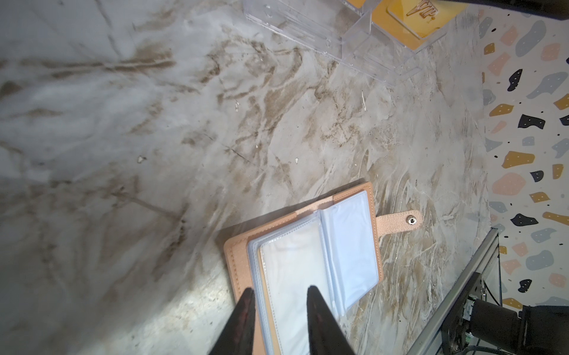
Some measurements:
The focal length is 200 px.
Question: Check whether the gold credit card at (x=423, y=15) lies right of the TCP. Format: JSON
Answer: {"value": true}

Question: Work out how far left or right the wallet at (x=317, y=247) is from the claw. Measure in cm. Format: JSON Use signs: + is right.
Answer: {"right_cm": 2.8}

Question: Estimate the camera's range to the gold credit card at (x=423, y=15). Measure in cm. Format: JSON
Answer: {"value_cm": 18.7}

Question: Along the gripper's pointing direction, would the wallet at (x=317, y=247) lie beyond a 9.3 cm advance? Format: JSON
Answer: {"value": false}

